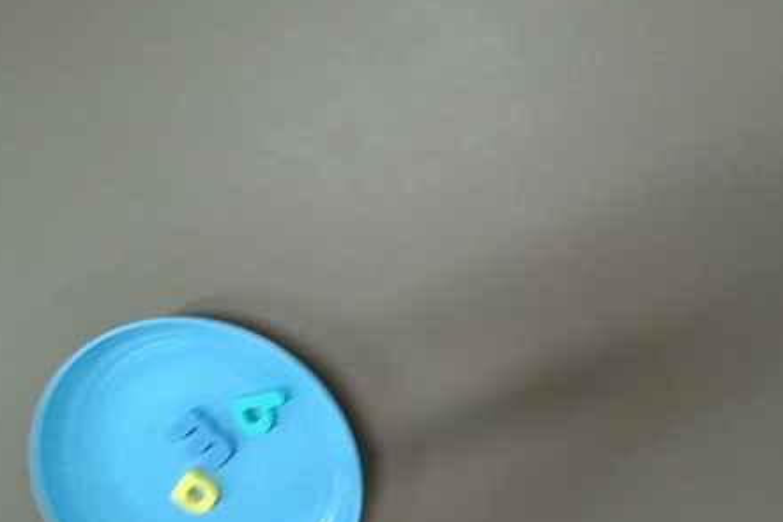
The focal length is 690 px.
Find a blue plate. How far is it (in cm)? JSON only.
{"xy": [108, 453], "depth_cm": 41.8}
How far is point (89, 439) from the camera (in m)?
0.414
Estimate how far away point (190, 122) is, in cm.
37.6
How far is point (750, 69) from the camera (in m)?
0.362
